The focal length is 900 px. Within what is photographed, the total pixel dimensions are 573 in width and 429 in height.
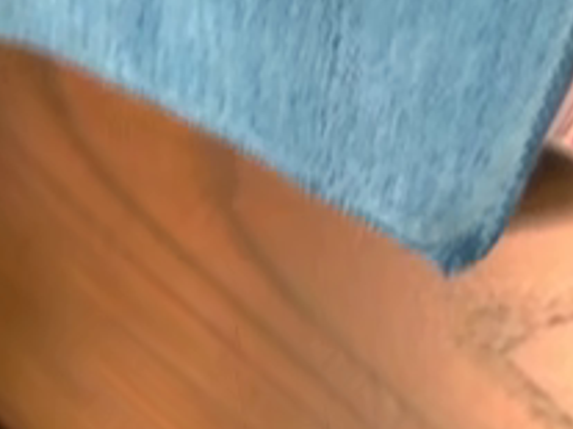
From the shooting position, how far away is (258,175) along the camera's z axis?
24.0cm

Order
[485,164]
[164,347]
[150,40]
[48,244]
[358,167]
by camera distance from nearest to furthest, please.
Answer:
[485,164]
[358,167]
[150,40]
[164,347]
[48,244]

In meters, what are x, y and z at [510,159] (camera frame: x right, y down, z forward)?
(0.043, -0.011, 0.169)

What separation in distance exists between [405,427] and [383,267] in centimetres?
4.0

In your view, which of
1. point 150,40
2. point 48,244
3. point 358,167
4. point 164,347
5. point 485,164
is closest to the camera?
point 485,164

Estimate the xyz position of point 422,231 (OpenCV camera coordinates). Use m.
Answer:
(0.030, 0.004, 0.197)

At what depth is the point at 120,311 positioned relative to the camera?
300 mm

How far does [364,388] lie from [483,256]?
0.064 meters

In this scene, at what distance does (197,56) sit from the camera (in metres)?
0.247

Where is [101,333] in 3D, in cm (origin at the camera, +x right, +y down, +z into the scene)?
(-6.1, 4.0, 31.1)

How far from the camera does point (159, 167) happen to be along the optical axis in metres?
0.272

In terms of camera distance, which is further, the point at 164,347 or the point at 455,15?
the point at 164,347

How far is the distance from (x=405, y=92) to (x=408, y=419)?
7.8 centimetres

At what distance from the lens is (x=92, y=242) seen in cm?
30.6

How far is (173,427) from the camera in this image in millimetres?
290

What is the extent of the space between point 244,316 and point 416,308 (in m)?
0.063

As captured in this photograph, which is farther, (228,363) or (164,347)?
(164,347)

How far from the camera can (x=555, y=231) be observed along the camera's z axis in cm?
17.6

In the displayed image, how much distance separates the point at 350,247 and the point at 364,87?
0.039m

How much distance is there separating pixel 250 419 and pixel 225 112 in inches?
3.43

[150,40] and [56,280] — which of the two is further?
[56,280]

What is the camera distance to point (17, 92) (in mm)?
324

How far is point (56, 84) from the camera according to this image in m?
0.305
